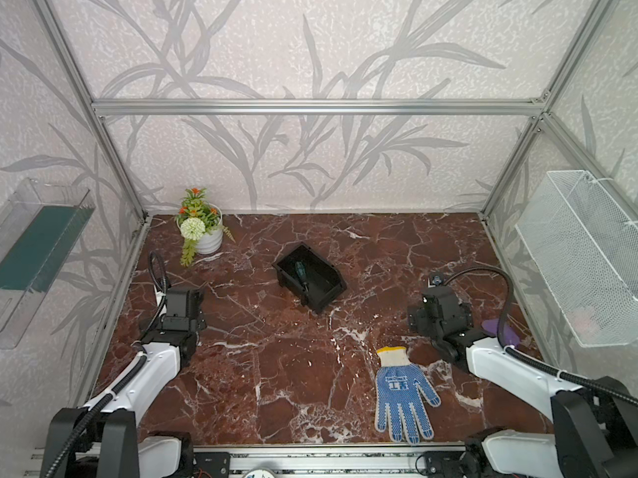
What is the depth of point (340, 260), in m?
1.11
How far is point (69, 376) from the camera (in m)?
0.90
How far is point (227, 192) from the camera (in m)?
1.22
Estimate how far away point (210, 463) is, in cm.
76.6
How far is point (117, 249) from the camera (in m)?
1.15
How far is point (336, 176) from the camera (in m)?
1.18
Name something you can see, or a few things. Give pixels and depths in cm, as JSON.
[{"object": "potted artificial plant", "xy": [198, 221], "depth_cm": 99.0}, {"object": "blue dotted work glove", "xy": [401, 386], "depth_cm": 86.1}]
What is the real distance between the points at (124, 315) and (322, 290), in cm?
55.2
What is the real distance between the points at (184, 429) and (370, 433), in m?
0.42
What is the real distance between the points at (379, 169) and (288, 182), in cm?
29.3
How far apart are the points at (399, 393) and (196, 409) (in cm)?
47.5
